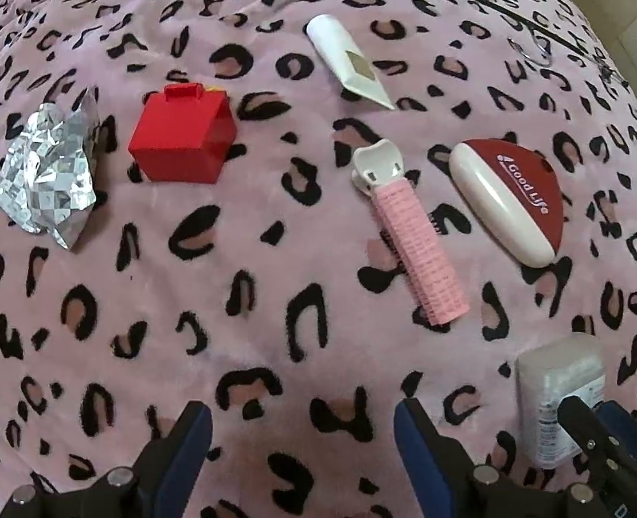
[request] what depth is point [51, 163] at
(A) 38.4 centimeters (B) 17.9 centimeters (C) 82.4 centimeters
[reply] B
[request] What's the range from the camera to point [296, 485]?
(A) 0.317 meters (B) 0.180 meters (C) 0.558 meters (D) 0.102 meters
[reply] B
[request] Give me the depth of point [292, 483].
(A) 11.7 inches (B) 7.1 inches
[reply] B
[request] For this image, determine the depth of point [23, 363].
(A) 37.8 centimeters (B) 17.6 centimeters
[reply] B
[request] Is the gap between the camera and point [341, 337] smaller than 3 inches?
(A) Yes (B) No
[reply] B
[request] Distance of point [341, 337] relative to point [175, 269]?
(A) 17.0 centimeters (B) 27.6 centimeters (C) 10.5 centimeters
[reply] C
